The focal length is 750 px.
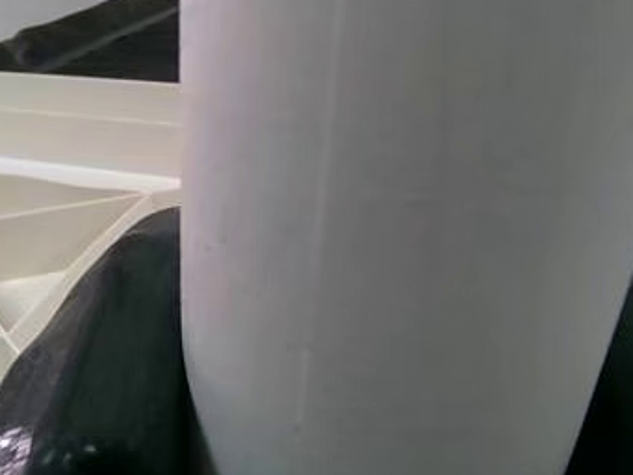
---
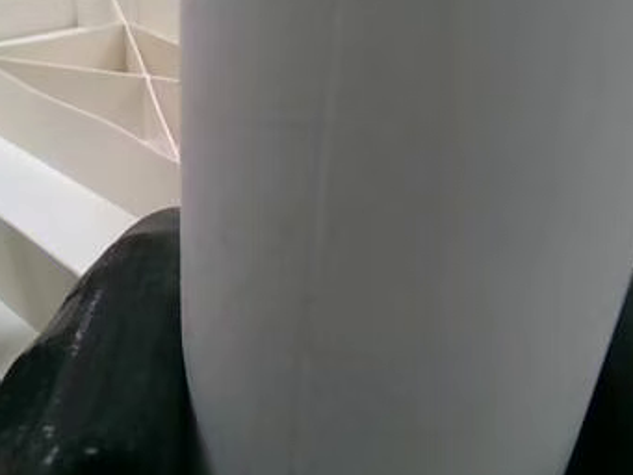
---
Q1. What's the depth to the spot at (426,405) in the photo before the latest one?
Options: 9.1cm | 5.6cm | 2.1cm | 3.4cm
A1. 5.6cm

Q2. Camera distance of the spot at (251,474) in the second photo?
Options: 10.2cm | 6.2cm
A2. 6.2cm

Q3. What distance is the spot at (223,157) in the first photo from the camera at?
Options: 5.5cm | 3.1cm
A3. 5.5cm

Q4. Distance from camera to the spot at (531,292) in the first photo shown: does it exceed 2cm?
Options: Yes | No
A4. Yes

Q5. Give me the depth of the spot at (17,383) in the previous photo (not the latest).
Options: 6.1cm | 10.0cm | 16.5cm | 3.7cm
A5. 6.1cm

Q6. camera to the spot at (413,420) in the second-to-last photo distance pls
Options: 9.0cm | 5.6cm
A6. 5.6cm

